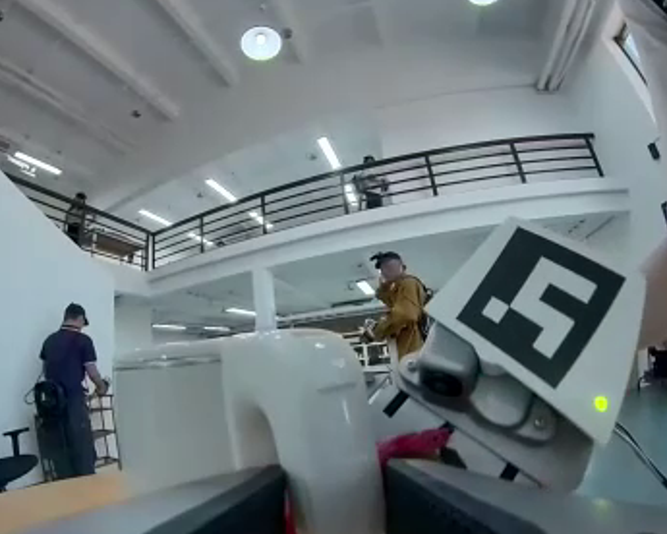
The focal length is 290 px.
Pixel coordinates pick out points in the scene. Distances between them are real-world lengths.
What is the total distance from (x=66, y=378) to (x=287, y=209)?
3.381m

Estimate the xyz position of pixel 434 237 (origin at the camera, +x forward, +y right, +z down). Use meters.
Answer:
(3.222, 1.122, -0.355)

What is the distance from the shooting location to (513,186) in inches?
113.24

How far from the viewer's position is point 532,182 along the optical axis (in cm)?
295.2

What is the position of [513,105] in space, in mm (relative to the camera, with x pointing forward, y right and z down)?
(3492, 2401, -2286)

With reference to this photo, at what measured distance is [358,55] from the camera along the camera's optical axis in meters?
3.872

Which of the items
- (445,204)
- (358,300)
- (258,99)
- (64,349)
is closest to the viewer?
(64,349)

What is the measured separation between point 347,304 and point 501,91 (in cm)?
429.8

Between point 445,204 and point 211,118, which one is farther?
point 211,118

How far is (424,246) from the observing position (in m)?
3.519

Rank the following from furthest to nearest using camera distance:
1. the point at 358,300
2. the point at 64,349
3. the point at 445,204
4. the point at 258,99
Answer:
the point at 358,300 > the point at 258,99 > the point at 445,204 > the point at 64,349

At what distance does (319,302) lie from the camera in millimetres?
5446

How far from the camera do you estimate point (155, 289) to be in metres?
4.298

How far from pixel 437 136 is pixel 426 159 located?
468 mm

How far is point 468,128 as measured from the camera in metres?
3.574

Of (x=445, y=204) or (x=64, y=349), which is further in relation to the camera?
(x=445, y=204)

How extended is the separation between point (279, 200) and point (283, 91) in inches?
63.84

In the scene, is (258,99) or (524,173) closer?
(524,173)

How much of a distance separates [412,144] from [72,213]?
4.923 m

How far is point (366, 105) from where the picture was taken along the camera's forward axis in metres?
3.865

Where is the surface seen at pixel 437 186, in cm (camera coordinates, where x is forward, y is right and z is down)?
(342.2, 123.8, -98.6)

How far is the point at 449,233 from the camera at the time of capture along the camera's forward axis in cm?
313.2

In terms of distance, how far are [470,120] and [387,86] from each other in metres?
1.199
